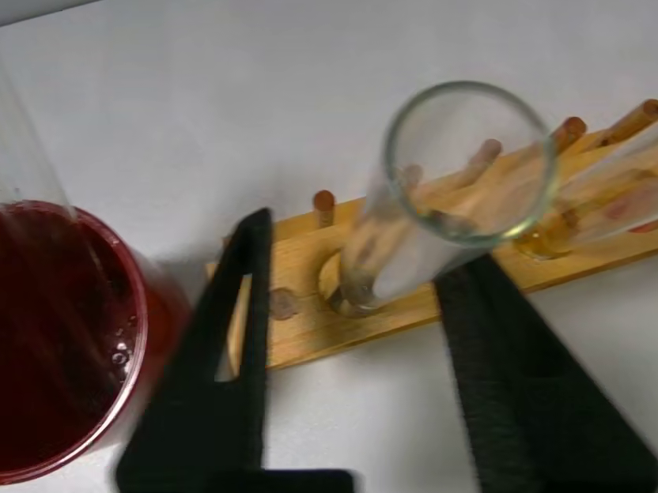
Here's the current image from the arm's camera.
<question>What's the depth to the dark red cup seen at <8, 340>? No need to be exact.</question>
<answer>187 mm.</answer>
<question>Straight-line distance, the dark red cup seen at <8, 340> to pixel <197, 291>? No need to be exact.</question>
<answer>80 mm.</answer>
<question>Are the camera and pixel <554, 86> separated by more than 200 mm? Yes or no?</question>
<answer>Yes.</answer>
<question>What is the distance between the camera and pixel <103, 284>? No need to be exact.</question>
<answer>188 mm.</answer>
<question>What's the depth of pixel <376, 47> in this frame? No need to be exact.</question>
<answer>269 mm.</answer>
